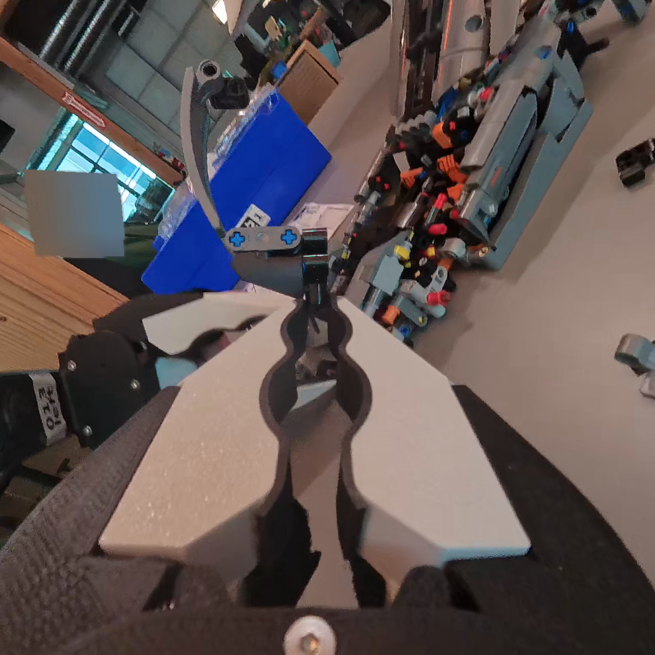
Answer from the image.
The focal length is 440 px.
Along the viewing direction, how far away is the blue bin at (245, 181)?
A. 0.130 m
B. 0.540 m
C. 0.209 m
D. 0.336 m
B

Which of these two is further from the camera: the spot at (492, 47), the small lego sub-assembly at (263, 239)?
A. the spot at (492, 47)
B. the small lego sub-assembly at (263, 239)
A

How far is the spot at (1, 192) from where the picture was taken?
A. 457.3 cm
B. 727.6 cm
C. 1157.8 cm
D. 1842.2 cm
A

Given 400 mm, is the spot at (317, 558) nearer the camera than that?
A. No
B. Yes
B

